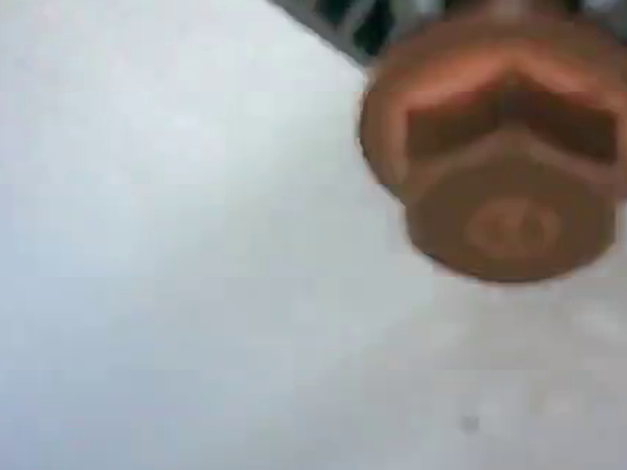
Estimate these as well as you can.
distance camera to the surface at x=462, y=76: 0.058 meters
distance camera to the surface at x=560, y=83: 0.056 meters
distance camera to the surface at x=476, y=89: 0.058 meters
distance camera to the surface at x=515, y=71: 0.057 meters
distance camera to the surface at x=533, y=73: 0.056 meters
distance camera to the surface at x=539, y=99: 0.057 meters
